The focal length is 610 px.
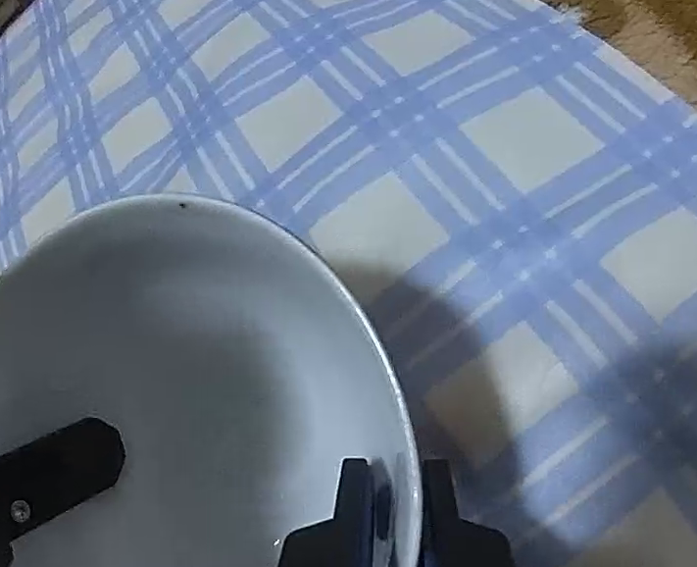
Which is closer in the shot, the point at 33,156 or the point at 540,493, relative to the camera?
the point at 540,493

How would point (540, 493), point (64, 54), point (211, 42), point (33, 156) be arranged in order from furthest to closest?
point (64, 54), point (33, 156), point (211, 42), point (540, 493)

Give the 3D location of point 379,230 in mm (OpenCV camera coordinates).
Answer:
(8, -14, 156)

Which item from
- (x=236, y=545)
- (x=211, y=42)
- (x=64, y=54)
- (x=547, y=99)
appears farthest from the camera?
(x=64, y=54)

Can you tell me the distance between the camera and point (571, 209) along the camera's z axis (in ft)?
0.458

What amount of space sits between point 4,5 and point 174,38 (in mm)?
1404

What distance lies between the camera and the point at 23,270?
4.99 inches

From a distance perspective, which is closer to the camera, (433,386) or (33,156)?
(433,386)

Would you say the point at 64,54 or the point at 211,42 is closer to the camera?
the point at 211,42

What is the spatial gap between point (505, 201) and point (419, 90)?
0.049 m

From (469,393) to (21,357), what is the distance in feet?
0.355

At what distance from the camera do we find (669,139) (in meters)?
0.141

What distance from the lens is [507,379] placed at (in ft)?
0.414

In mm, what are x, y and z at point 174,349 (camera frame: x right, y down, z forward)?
(-43, 16, 144)

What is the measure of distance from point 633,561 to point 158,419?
11.7 centimetres

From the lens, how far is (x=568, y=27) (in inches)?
6.64

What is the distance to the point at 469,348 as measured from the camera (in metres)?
0.133

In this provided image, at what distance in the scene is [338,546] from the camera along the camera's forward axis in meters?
0.088

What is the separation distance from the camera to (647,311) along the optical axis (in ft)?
0.392

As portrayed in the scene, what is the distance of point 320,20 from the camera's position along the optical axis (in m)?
0.208

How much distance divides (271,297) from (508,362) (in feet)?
0.175

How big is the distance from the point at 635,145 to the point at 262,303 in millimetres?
103

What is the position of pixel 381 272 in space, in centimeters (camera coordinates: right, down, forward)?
(0.8, -0.3, 15.0)
